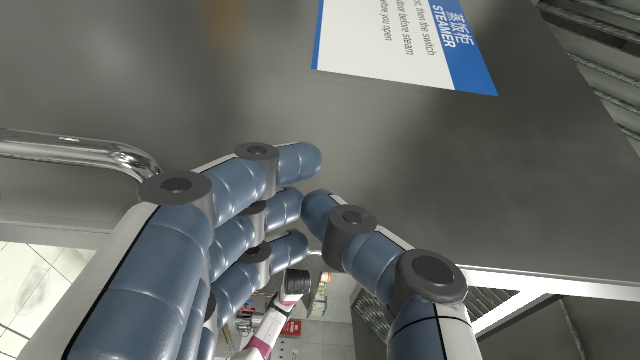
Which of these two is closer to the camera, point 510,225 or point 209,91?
point 510,225

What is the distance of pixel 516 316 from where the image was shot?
1.12 meters

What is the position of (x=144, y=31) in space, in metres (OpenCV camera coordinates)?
(-0.176, -0.149, 0.294)

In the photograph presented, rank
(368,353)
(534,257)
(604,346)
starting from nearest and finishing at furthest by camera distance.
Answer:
(534,257)
(604,346)
(368,353)

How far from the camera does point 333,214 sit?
0.11m

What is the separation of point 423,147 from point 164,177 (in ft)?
0.73

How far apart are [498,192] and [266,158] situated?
21.6 centimetres

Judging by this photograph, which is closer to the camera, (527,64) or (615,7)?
(527,64)

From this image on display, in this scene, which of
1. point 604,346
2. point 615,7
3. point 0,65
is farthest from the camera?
point 604,346

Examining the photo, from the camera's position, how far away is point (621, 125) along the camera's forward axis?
1.08 meters

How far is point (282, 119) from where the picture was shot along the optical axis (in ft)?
0.83

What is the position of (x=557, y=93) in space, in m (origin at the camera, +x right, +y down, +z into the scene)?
(0.266, -0.097, 0.327)

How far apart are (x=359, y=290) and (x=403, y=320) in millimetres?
3239

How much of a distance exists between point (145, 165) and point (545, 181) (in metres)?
0.30

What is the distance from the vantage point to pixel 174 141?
0.739ft

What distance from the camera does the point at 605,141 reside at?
0.957 ft

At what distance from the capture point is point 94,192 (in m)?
0.19

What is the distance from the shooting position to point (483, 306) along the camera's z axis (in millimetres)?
1939

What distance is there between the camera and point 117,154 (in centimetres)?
15.7

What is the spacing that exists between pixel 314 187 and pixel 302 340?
14.177 feet

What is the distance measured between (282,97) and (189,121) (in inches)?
3.25

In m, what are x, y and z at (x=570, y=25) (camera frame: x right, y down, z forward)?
(1.105, -0.681, 1.289)

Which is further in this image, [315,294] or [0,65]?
[315,294]
